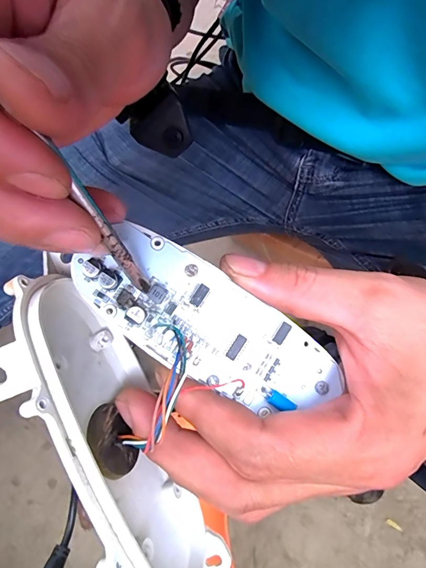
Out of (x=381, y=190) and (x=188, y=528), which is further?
(x=381, y=190)

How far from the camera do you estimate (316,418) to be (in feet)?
0.399

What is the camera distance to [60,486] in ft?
1.924

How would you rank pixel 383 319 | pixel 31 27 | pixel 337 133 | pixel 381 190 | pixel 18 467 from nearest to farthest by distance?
pixel 31 27, pixel 383 319, pixel 337 133, pixel 381 190, pixel 18 467

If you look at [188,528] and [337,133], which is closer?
[188,528]

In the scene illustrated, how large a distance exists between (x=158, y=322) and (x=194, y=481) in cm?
5.6

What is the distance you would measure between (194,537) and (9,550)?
0.597 m

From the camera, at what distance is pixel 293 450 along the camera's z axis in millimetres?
114

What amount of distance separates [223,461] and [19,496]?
61.7 centimetres

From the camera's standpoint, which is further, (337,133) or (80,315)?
(337,133)

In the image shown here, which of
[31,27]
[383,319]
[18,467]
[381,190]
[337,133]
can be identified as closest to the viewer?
[31,27]

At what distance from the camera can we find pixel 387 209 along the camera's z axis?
337 mm

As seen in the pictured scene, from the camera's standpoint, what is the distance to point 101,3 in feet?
0.337

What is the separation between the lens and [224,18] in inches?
13.58

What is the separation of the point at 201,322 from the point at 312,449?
5.7 cm

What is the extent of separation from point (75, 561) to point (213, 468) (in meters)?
0.609

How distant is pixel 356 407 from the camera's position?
0.119 m

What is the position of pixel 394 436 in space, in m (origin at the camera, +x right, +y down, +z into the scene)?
(0.057, 0.048, 0.114)

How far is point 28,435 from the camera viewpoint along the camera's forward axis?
0.613 metres

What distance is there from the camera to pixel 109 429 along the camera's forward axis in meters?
0.132

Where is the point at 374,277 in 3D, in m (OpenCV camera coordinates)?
(0.060, -0.002, 0.136)

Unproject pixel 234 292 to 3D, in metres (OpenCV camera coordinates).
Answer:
(0.008, 0.003, 0.139)

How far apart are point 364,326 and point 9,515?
0.675 m
